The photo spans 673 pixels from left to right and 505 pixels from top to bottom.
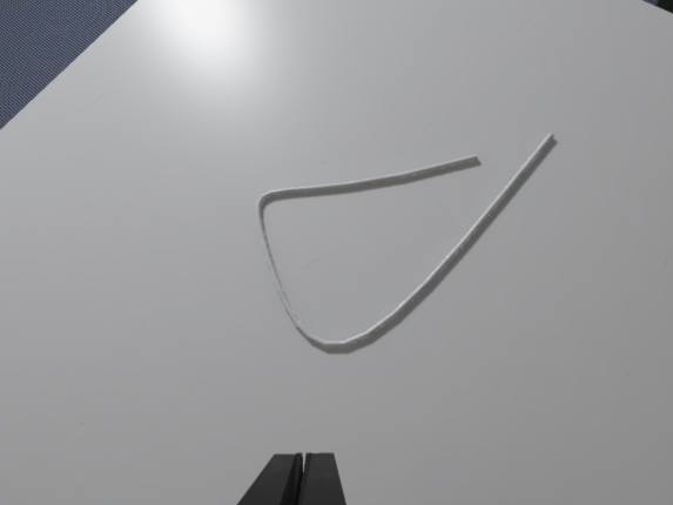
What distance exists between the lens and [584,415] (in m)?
0.415

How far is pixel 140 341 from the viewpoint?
1.632 ft

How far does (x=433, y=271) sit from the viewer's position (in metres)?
0.470

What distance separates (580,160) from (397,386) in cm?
24.0

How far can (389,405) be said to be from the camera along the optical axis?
0.441m

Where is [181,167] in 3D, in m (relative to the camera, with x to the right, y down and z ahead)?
(-0.145, -0.080, 0.558)

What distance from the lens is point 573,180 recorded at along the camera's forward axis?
48.3 centimetres

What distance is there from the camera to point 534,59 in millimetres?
534

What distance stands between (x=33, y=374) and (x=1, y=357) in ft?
0.122

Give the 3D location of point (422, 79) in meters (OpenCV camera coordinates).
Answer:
(0.079, -0.159, 0.547)

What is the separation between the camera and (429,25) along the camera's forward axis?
56.9cm

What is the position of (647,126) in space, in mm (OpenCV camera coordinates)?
(258, -104, 490)

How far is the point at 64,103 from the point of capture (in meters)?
0.614

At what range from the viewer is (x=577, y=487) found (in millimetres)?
399
